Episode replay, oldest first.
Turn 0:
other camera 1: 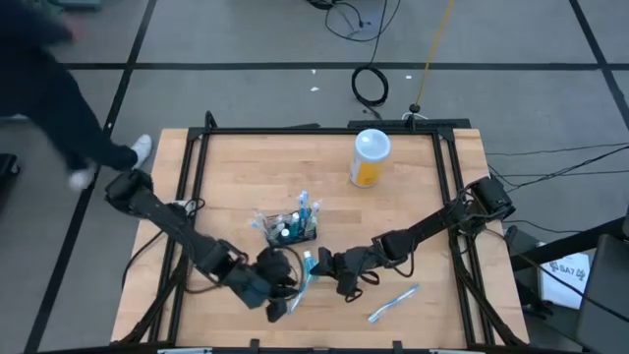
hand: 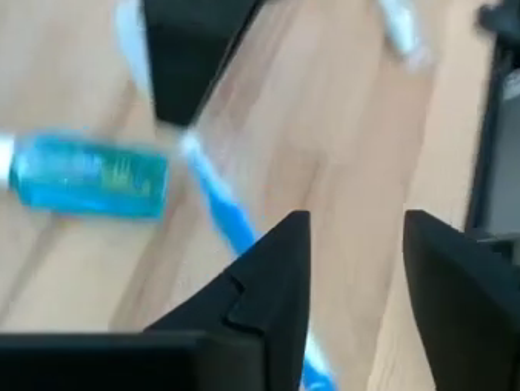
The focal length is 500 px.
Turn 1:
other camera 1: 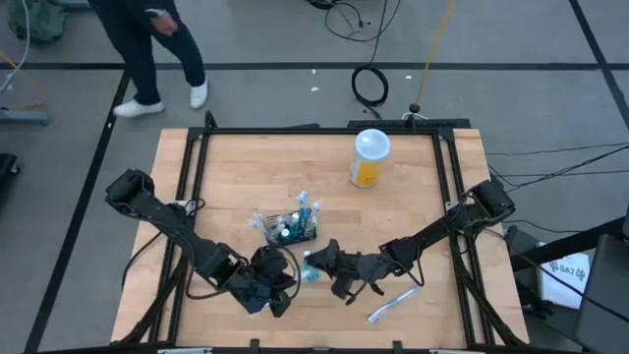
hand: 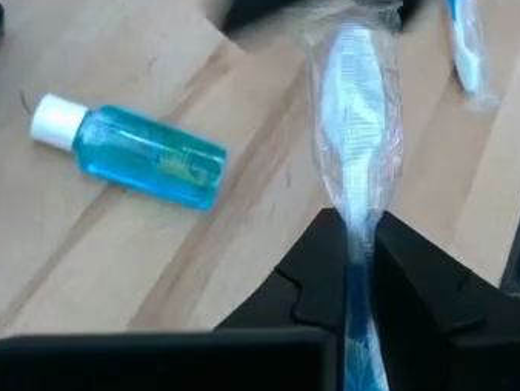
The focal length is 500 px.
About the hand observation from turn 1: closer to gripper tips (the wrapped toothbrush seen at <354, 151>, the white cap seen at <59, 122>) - The wrapped toothbrush.
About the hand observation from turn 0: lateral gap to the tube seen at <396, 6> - Right by 0.054 metres.
